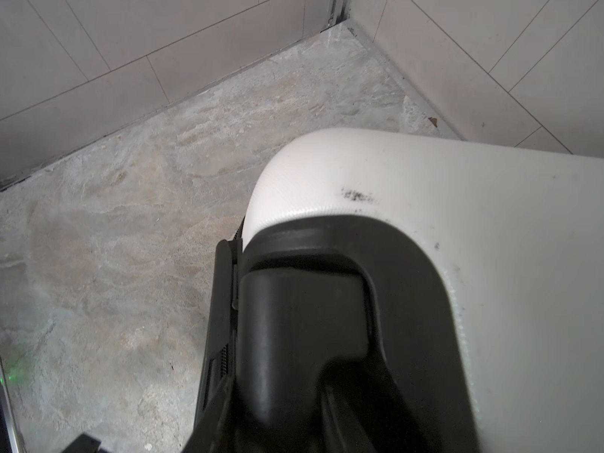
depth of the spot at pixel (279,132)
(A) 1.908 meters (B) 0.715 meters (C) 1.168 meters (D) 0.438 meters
(D) 0.438 meters
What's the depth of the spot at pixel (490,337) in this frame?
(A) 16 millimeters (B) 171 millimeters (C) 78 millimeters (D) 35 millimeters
(C) 78 millimeters
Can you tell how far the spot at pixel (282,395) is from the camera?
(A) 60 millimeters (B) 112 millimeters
(A) 60 millimeters
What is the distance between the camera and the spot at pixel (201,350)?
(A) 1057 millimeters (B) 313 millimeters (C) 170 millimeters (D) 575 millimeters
(B) 313 millimeters
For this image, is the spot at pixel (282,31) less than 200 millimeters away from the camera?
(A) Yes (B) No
(B) No
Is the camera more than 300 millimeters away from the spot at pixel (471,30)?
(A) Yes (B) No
(A) Yes
